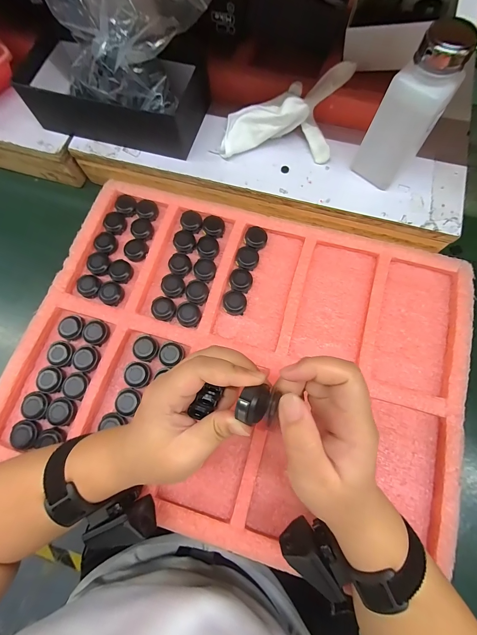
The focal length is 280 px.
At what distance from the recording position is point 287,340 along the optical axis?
1.096 ft

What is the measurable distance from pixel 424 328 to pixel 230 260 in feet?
0.827

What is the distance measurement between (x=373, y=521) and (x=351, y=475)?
5.6 cm

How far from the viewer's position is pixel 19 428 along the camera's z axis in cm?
31.2

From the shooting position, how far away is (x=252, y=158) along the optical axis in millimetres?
354

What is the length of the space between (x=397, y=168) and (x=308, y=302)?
0.175 m

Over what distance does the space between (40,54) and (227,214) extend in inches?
11.54

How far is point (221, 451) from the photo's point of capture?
30.8 cm

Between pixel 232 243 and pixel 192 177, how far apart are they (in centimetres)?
9.4

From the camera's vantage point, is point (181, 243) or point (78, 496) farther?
point (181, 243)

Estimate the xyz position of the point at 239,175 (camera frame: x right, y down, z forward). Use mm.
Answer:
(1, -176, 349)

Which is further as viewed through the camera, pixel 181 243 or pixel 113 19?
pixel 181 243

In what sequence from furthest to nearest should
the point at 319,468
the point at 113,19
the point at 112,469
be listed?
the point at 113,19
the point at 112,469
the point at 319,468

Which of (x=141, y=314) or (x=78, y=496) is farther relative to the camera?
(x=141, y=314)

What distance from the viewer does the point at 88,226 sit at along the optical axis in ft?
1.227

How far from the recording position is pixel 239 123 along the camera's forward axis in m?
0.332

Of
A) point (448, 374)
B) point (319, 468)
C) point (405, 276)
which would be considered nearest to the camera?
point (319, 468)

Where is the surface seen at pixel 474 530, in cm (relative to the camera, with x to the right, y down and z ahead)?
(29.0, 26.2, 34.7)

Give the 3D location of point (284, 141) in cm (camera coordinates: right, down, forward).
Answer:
(5.8, -22.4, 35.9)

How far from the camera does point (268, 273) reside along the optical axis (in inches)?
14.59

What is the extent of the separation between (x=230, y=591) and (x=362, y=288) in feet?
1.176

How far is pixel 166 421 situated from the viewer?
0.190 m

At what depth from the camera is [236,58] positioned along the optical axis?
360mm
